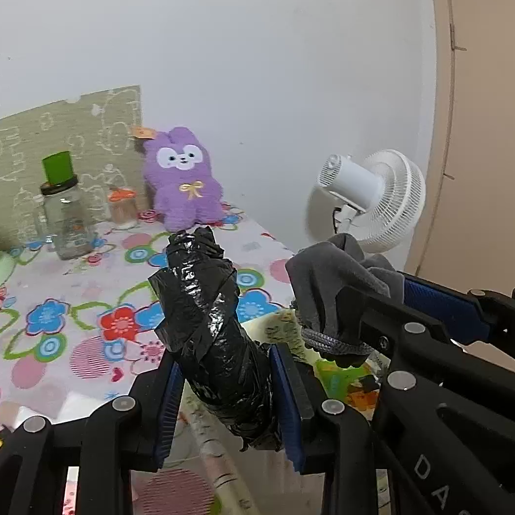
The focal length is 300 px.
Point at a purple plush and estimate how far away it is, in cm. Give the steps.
Location: (177, 167)
Opposite edges: (153, 188), (210, 169)
Span in the image = √((210 - 153)² + (188 - 169)²) = 60 px
Physical span ≈ 11.7 cm
Depth = focal length · physical span / span in the image = 300 · 11.7 / 60 = 58.5 cm
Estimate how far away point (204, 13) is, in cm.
47.5
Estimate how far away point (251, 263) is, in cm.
46.2
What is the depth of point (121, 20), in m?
0.42
